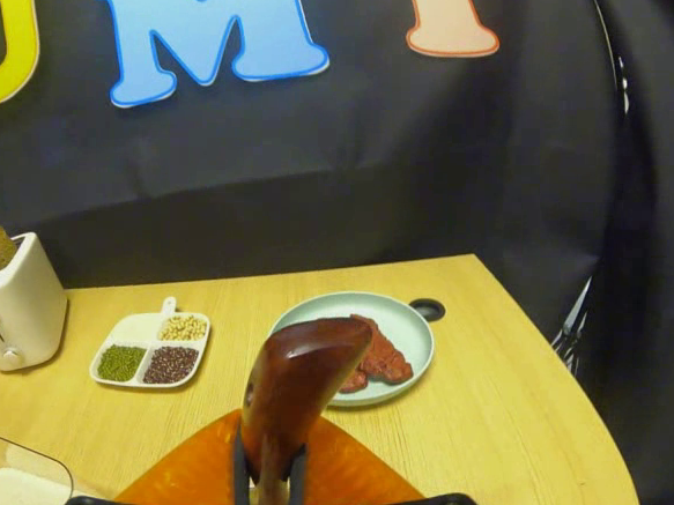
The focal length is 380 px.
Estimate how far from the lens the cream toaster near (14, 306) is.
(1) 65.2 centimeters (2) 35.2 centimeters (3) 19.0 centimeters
(2)
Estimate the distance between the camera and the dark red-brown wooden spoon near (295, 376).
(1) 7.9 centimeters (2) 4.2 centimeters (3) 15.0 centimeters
(1)
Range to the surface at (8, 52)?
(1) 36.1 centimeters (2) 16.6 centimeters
(1)
